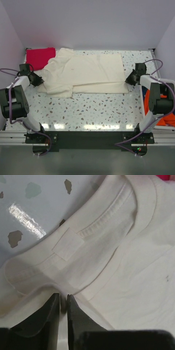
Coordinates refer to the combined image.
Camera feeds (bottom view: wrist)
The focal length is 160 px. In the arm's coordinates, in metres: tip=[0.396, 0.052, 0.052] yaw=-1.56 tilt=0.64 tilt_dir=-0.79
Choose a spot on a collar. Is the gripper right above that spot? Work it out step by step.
Collar: at (110, 216)
Going straight down, the gripper lands at: (48, 280)
Offset right in the picture ≈ 0.075 m
Offset up in the picture ≈ 0.066 m
Picture right, in the arm's axes = (cos(yaw), sin(yaw)) = (cos(-1.56), sin(-1.56)) = (0.011, -1.000)
Picture up, in the arm's axes = (-sin(yaw), cos(yaw)) = (1.000, 0.011)
Move = offset right · picture right + offset up · picture up = 0.075 · (0.011, -1.000) + 0.066 · (1.000, 0.011) = (0.067, -0.074) m
Target = tip + move = (0.396, 0.052) + (0.067, -0.074) = (0.463, -0.022) m
Length of the move = √(0.067² + (-0.074)²) = 0.100 m
Lined up (within 0.02 m)? 0.100 ≥ 0.02, so no
